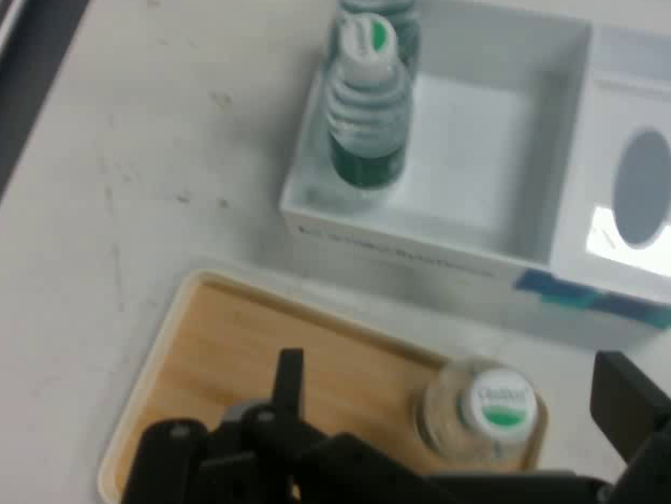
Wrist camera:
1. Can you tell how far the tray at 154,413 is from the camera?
510 millimetres
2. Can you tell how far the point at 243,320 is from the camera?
523 millimetres
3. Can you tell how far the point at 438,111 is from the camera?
556 millimetres
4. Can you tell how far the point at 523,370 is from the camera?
500 millimetres
